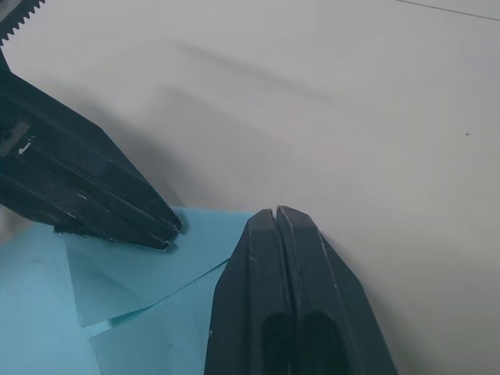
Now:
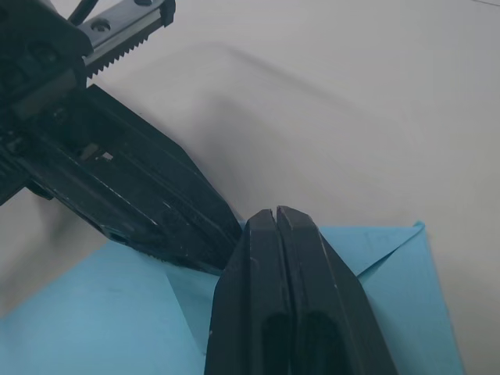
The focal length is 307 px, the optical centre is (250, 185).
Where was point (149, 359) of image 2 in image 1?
out of view
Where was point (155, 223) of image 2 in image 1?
moved
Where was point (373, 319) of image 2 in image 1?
on the gripper
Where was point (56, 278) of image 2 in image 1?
out of view
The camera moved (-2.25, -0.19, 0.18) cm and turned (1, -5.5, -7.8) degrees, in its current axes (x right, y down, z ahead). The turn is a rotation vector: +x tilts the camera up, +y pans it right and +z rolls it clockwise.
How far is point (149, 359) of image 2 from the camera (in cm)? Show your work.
Match in image 1: out of view, so can't triangulate
Depth by eye ≈ 8.6 cm
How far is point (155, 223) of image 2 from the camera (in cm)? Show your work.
Match in image 1: it moved, so can't triangulate
Depth by eye ≈ 8.4 cm
